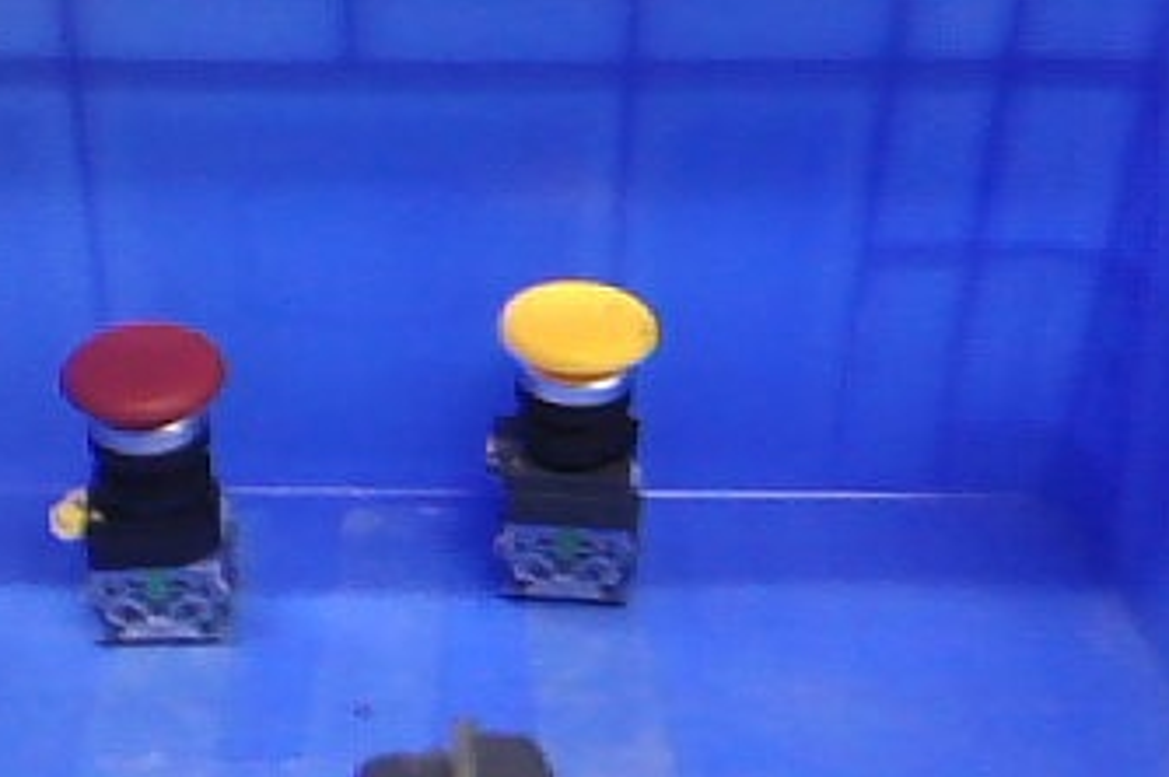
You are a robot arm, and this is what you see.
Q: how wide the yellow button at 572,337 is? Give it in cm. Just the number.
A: 3.7
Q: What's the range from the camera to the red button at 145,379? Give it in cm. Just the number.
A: 39.1
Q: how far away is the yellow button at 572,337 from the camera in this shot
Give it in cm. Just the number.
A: 40.1
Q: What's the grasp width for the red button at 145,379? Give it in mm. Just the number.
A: 37
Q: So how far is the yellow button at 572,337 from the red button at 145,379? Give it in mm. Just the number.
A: 99
